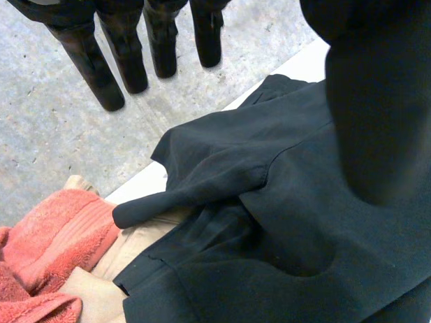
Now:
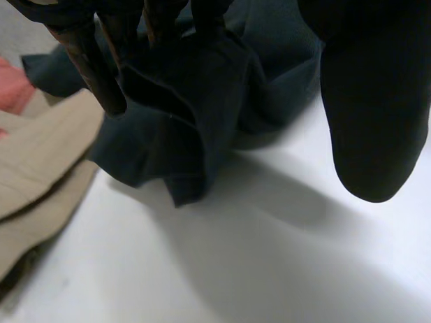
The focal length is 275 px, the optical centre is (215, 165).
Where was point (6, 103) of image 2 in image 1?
[88, 250]
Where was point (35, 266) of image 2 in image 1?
out of view
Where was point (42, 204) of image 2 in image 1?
out of view
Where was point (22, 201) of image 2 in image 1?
out of view
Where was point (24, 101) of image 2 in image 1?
[105, 245]
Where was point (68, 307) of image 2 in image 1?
out of view
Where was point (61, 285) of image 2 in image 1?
out of view
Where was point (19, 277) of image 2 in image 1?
out of view
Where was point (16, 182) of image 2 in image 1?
out of view
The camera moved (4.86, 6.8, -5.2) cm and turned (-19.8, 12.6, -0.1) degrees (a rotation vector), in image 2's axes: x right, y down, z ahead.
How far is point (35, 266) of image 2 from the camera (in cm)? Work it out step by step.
Match in image 1: out of view, so can't triangulate
Depth by eye: about 19.0 cm
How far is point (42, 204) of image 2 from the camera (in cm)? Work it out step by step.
Match in image 1: out of view, so can't triangulate
Depth by eye: about 21.5 cm
